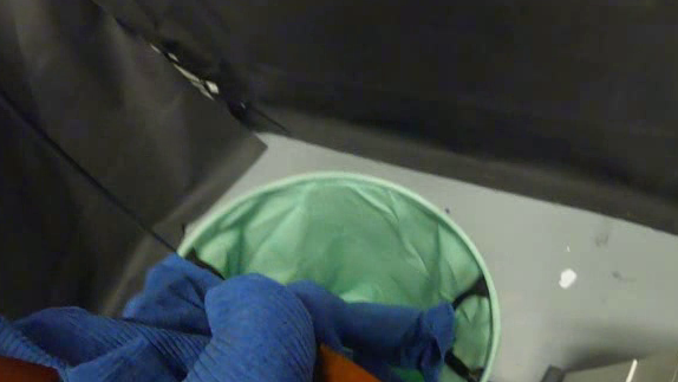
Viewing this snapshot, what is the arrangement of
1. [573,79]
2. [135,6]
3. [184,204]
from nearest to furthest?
1. [573,79]
2. [135,6]
3. [184,204]

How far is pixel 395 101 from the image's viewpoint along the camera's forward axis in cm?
75.3

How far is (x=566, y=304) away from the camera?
666 mm

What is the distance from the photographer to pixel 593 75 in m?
0.484

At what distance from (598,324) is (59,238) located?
124.0cm

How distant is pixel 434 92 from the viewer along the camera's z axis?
2.253ft

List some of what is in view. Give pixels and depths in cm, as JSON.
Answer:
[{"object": "floor", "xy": [595, 269], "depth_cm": 68.5}]

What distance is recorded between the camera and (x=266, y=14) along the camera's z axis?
64.8 cm

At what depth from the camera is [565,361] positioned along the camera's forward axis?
598 mm

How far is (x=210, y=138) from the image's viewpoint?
93.3cm

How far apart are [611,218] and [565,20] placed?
22.26 inches

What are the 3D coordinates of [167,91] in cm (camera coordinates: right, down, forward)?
(-40.8, -27.6, 80.9)

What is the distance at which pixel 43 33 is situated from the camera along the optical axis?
1.795 feet

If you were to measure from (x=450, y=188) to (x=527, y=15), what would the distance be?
521 millimetres

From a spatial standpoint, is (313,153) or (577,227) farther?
(313,153)

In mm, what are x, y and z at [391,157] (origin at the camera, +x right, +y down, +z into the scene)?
(134, -94, 942)

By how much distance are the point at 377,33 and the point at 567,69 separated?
335 millimetres

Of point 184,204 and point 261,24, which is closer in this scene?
point 261,24
